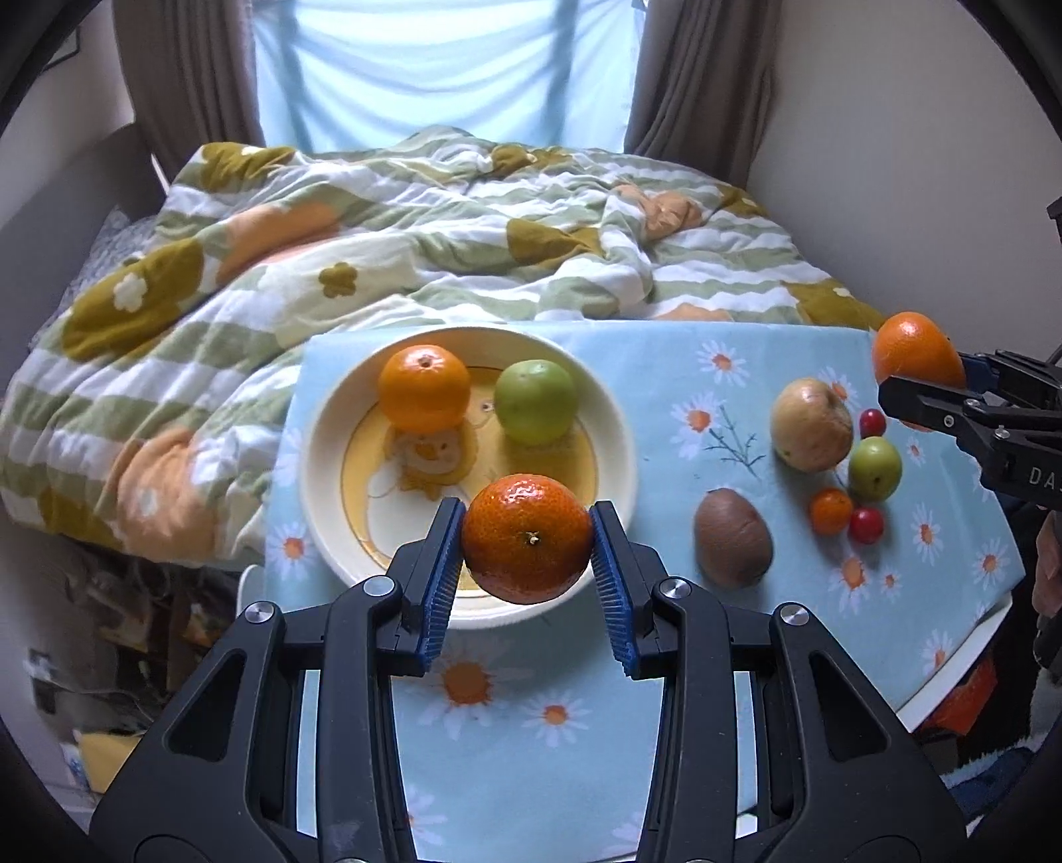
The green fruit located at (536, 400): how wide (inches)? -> 2 inches
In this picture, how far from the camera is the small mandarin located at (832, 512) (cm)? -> 22 centimetres
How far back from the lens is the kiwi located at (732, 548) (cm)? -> 20 centimetres
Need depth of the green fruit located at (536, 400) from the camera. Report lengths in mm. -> 233 millimetres
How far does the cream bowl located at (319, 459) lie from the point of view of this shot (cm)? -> 22 centimetres
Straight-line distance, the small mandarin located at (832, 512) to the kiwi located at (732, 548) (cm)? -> 10 centimetres
